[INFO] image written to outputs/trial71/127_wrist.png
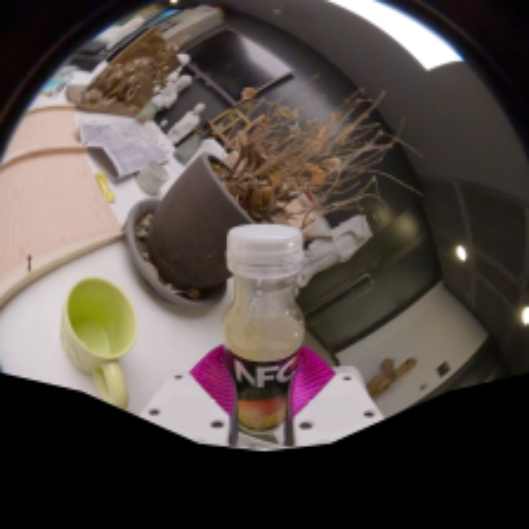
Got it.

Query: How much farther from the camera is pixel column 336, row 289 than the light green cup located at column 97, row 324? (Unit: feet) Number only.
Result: 9
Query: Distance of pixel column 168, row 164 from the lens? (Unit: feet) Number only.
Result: 2
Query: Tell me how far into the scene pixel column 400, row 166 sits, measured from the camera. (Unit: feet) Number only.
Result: 7
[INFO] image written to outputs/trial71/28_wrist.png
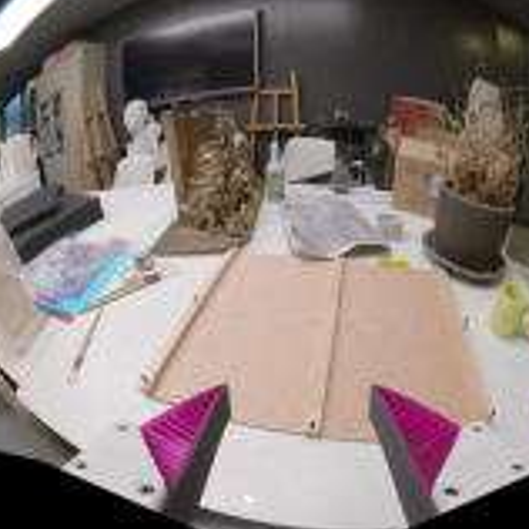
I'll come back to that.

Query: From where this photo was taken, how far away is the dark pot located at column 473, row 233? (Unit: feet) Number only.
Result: 2
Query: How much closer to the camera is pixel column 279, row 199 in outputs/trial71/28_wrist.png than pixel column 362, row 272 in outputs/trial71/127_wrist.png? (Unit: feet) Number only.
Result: 6
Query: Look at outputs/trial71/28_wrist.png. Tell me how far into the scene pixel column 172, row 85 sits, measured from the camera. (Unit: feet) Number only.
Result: 8
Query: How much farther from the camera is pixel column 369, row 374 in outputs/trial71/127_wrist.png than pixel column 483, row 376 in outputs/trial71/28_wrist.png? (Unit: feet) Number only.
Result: 8
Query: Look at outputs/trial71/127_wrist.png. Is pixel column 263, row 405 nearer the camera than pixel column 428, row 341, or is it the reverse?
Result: pixel column 263, row 405
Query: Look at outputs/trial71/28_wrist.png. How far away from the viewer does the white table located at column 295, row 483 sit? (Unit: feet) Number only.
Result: 1
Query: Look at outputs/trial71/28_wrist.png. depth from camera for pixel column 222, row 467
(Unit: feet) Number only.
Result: 1
